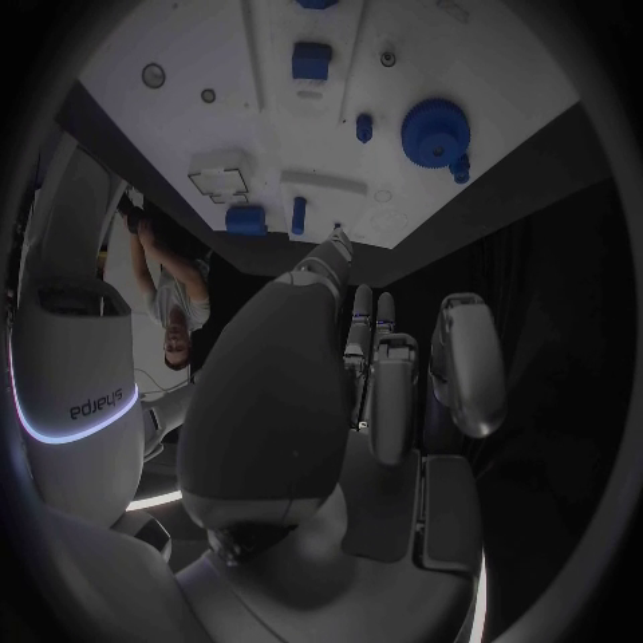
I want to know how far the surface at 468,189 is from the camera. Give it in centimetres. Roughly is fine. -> 15
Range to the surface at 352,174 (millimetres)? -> 180
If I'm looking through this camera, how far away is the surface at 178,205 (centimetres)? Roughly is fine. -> 23
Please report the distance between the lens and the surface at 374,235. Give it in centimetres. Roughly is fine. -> 30
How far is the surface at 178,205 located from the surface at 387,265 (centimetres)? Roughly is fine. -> 46
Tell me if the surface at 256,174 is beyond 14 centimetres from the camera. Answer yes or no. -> yes
